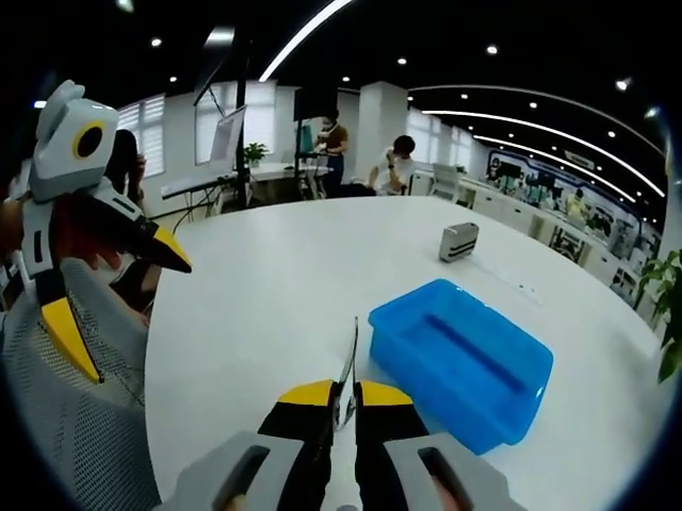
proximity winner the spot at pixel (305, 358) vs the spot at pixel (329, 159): The spot at pixel (305, 358)
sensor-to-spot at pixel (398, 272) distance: 365 mm
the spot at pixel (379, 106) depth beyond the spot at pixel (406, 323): 2885 mm
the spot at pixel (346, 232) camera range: 508 mm
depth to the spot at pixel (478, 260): 432 mm
